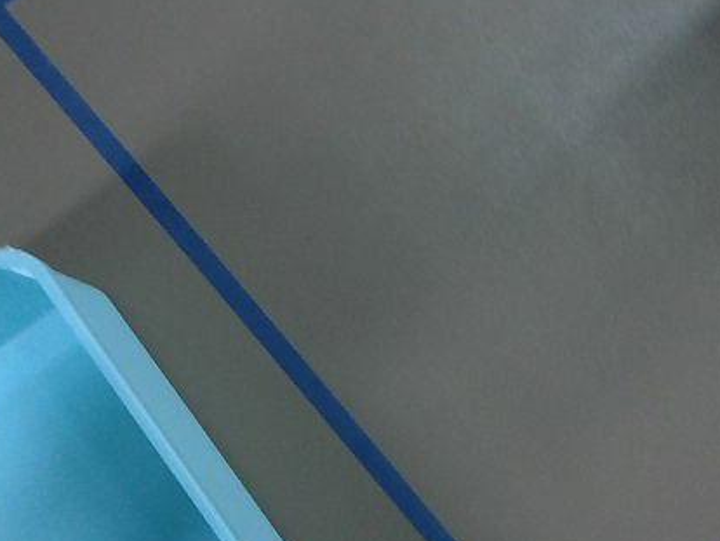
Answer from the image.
Operator: What's the camera's distance to point (82, 197)?
Robot: It's 36.7cm away.
Operator: Tell me the distance from the viewpoint to point (512, 40).
Robot: About 38.7cm.
Operator: For this image, determine the depth of point (715, 253).
Robot: 39.2cm from the camera.
Operator: Estimate the distance from the camera to point (251, 68).
Robot: It's roughly 37.6cm from the lens.
Operator: Need depth of point (428, 463) from the camera.
Robot: Approximately 37.6cm.
Operator: is the camera less than 60cm away from point (101, 28)
Robot: Yes
Operator: depth from camera for point (141, 89)
Robot: The depth is 37.2cm.
